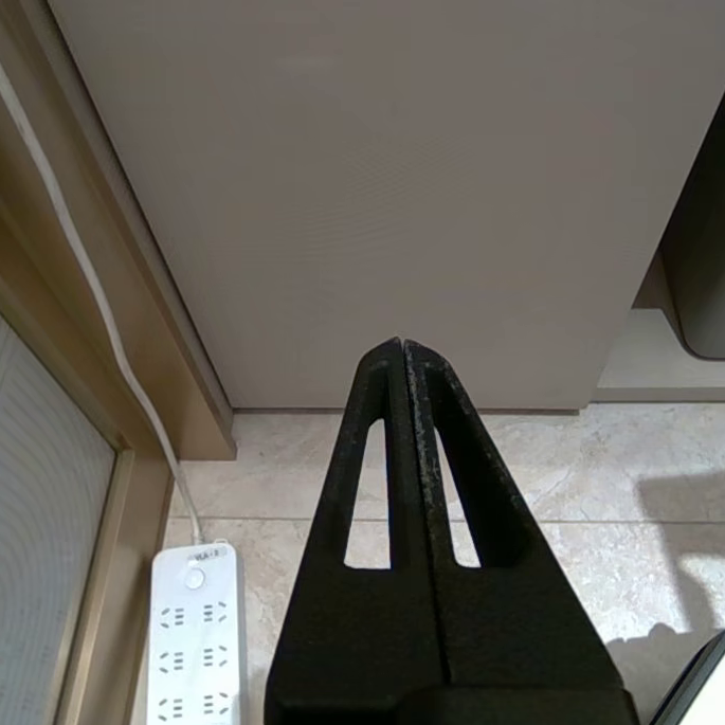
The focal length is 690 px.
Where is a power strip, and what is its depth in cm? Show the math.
Location: (199, 657)
Opposite edges: (149, 642), (244, 645)
Apparent size = sqrt((244 - 149)**2 + (645 - 642)**2) = 95 px
Actual size ~ 9.6 cm
Distance from the camera = focal length * actual size / apparent size = 690 * 9.6 / 95 = 69.7 cm
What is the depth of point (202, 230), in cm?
55.6
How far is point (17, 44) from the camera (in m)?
0.377
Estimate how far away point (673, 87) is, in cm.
43.0
